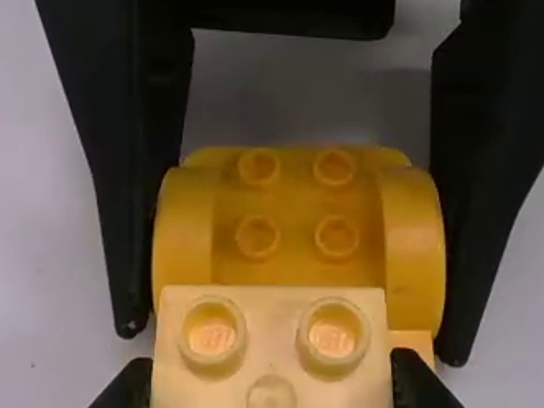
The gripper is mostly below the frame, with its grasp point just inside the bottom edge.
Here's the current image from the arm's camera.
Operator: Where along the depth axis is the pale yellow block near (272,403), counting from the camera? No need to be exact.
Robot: 84 millimeters
